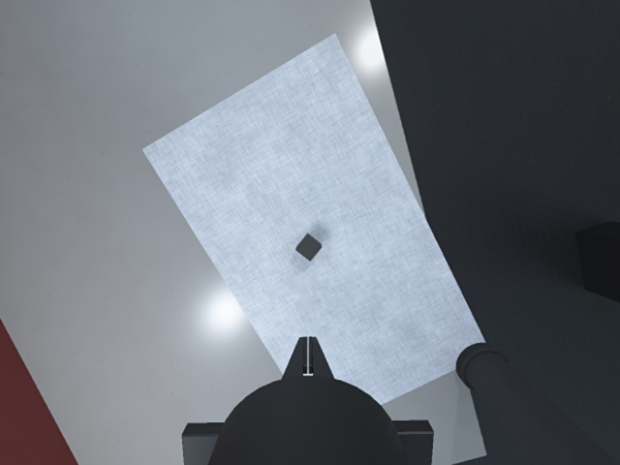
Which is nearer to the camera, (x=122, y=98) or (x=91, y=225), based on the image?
(x=122, y=98)

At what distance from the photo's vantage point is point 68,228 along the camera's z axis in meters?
0.473

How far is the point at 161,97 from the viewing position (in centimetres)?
44.0

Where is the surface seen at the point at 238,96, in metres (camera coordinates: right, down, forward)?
(-0.114, -0.218, 0.439)

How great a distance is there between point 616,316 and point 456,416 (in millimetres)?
1449

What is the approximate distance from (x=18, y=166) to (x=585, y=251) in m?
1.912

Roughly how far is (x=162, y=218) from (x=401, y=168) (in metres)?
0.416

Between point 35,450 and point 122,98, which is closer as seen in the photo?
point 122,98

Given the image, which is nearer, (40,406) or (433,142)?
(40,406)

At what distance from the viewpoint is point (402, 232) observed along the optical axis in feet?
1.556

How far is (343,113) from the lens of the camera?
44.3cm

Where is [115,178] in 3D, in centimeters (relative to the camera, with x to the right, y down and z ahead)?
(-32.6, -9.0, 46.0)

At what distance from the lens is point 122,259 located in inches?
18.98

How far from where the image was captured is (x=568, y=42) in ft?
3.740

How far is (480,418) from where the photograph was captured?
1421 mm

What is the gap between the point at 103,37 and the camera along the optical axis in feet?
1.397

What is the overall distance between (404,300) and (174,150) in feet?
1.552
